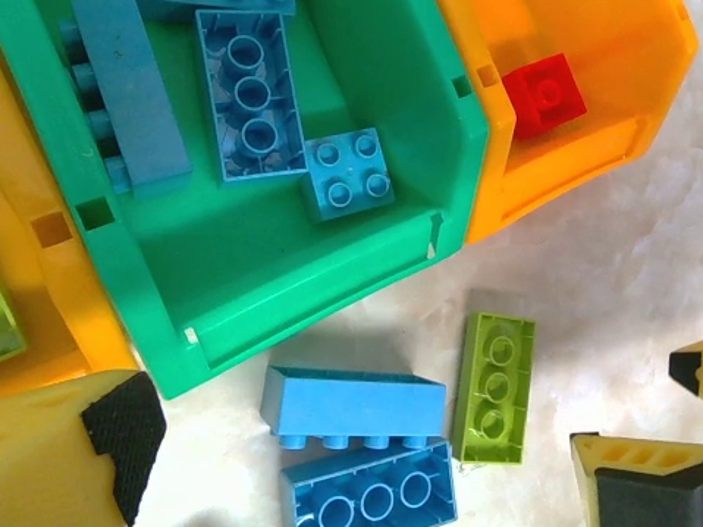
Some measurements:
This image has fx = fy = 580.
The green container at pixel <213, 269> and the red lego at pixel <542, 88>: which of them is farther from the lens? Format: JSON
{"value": "red lego"}
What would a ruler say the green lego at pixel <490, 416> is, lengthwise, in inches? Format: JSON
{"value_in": 2.5}
